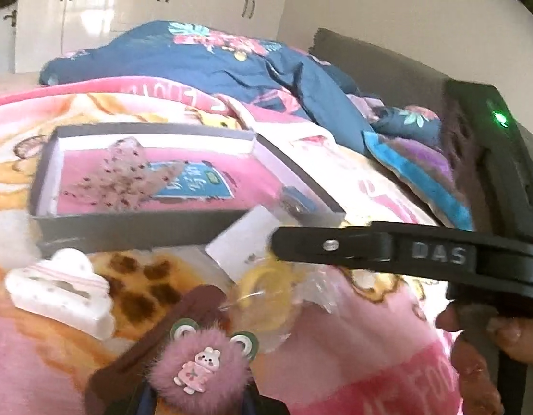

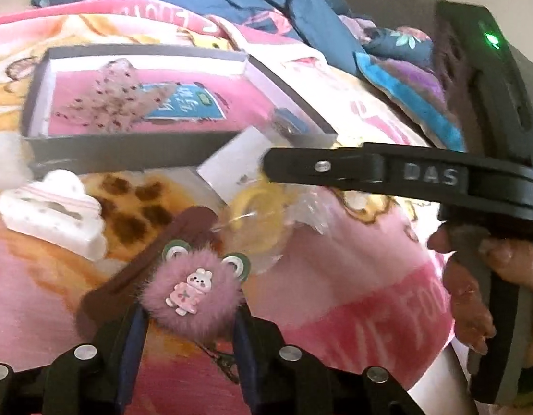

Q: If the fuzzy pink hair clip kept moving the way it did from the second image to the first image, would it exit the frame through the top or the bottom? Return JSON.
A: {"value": "the bottom"}
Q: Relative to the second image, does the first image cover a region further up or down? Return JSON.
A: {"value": "up"}
